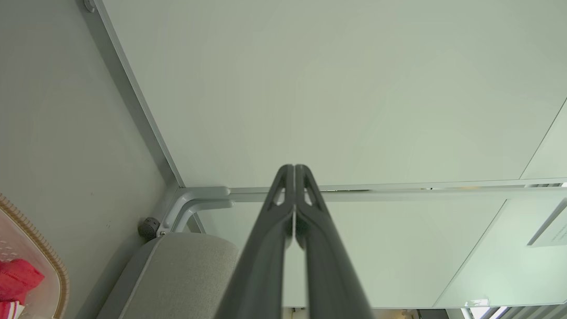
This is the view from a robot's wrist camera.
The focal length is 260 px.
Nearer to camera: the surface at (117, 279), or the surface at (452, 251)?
the surface at (117, 279)
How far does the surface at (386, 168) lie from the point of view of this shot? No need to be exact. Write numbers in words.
seven hundred eighty-five millimetres
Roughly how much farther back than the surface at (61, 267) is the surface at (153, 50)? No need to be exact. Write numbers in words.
two hundred thirty-five millimetres
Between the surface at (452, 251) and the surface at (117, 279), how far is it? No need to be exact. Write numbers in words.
one thousand one hundred seventy-five millimetres
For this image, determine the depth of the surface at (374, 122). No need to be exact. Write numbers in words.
six hundred eighty-one millimetres
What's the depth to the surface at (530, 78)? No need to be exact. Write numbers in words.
five hundred seventy millimetres
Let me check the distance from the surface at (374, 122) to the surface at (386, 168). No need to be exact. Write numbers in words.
one hundred eighty millimetres
